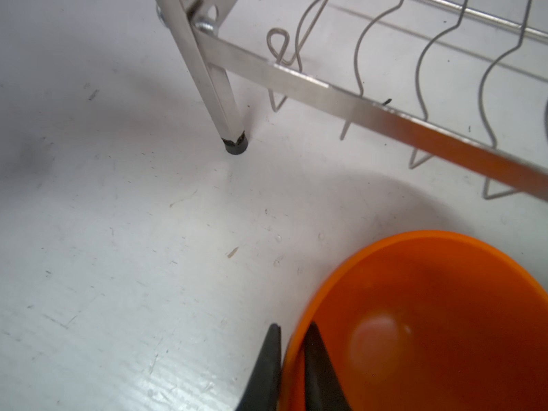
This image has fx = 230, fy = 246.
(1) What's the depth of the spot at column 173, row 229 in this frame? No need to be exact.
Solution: That's 155 millimetres.
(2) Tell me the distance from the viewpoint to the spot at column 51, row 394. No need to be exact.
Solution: 136 millimetres.
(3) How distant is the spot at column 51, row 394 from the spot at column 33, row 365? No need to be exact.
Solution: Just about 19 millimetres.
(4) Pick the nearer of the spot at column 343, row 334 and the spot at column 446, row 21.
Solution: The spot at column 343, row 334 is nearer the lens.
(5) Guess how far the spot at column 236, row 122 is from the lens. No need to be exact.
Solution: Depth: 140 millimetres.
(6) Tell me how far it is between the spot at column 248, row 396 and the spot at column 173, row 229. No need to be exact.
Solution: Best guess: 114 millimetres.
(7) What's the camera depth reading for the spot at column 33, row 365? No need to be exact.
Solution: 141 millimetres from the camera.
